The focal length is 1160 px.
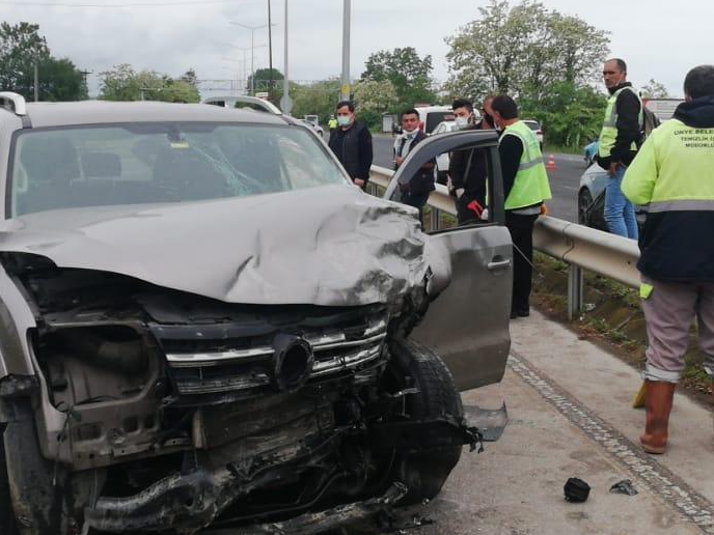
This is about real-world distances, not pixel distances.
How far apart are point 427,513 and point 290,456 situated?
1119 mm

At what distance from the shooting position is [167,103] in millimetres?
6127

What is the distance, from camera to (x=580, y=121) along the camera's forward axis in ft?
181

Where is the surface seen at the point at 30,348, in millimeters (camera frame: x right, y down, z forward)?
(-1070, 265, 3823)

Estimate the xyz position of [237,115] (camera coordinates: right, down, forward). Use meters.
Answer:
(-0.61, -0.78, 5.88)

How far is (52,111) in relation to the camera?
18.4 feet

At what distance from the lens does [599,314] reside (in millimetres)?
9190

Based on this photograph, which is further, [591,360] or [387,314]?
[591,360]

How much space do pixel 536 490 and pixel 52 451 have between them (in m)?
2.38

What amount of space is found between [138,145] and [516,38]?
238ft

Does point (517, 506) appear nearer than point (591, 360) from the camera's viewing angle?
Yes

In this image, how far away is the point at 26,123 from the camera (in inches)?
213

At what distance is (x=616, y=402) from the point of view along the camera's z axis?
6826mm

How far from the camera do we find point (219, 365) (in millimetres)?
3751

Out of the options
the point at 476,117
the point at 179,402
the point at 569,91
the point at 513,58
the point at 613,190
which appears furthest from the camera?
the point at 513,58

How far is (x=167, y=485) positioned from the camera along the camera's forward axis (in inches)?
150

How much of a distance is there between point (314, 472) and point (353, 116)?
10499 mm

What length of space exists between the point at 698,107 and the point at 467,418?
77.4 inches

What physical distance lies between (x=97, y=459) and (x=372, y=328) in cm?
104

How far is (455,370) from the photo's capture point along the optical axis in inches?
217

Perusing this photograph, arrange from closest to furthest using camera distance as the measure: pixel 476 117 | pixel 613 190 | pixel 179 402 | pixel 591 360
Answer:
1. pixel 179 402
2. pixel 591 360
3. pixel 613 190
4. pixel 476 117

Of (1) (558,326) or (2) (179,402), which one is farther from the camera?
(1) (558,326)

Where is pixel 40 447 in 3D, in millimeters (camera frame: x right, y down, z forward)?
(-1047, 595, 3879)
